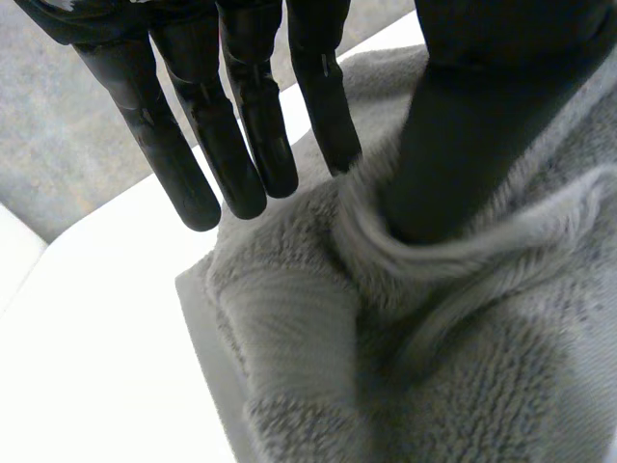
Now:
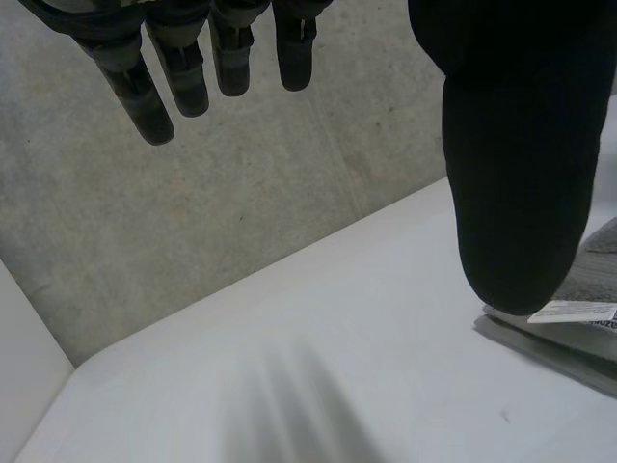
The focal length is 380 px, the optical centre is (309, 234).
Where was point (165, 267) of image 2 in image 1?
[116, 135]
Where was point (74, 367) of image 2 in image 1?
[48, 243]
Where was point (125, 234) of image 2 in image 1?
[62, 101]
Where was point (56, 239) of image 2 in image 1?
out of view
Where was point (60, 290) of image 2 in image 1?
[8, 169]
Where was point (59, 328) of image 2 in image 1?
[21, 207]
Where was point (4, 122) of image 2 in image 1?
out of view
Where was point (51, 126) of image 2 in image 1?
out of view
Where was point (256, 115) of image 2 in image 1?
out of view
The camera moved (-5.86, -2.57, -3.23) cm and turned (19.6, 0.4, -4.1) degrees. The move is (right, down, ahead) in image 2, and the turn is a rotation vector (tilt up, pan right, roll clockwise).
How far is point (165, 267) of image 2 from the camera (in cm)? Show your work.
In image 1: (116, 135)
Lens distortion: small
Corrected for the turn = (116, 135) rotated by (-19.6, -0.4, 4.1) degrees = (122, 254)
Disparity in x = 122 - 165 = -43 px
Pixels from centre = 122 - 309 = -187 px
Depth = (focal length * move right - pixels from centre * move ahead) / disparity = (380 * (-5.86) - (-187) * (-3.23)) / (-43) = (-2226.8 - 604.01) / (-43) = -2830.81 / (-43) = 65.8 cm
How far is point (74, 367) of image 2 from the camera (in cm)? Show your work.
In image 1: (48, 243)
Lens distortion: small
Corrected for the turn = (48, 243) rotated by (-19.6, -0.4, 4.1) degrees = (23, 359)
Disparity in x = 23 - 74 = -51 px
Pixels from centre = 23 - 309 = -286 px
Depth = (focal length * move right - pixels from centre * move ahead) / disparity = (380 * (-5.86) - (-286) * (-3.23)) / (-51) = (-2226.8 - 923.78) / (-51) = -3150.58 / (-51) = 61.8 cm
